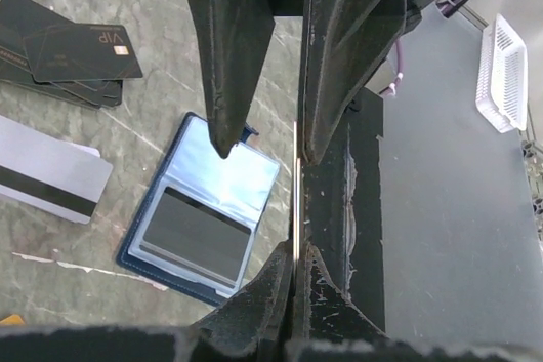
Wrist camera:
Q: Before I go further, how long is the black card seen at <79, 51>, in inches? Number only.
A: 3.3
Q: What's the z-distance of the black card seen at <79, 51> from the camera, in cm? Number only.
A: 36.2
